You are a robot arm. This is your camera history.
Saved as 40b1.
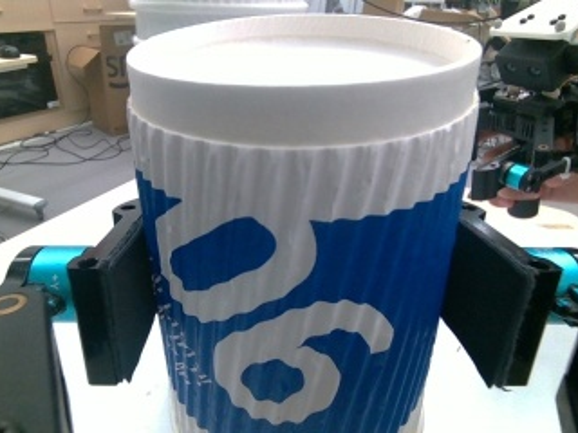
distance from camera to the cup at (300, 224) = 6 centimeters.
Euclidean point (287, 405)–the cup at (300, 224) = 4 centimeters.
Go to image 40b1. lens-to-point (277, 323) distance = 7 centimeters.
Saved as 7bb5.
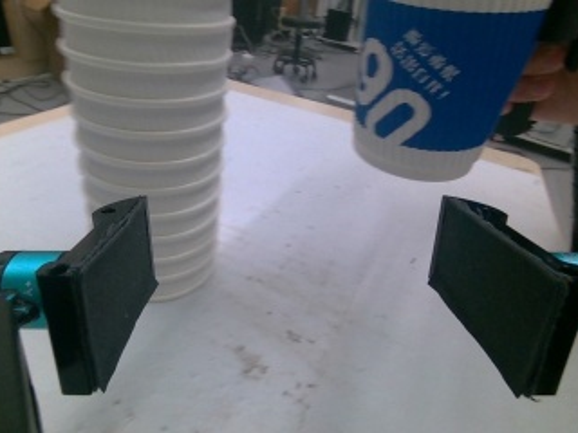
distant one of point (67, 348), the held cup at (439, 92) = The held cup at (439, 92).
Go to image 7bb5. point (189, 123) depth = 18 centimeters.
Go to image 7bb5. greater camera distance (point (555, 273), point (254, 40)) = Point (254, 40).
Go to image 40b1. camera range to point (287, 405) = 8 centimeters.
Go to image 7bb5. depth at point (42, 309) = 7 centimeters.
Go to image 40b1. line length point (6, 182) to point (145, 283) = 218 centimeters.
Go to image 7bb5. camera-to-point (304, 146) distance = 45 centimeters.
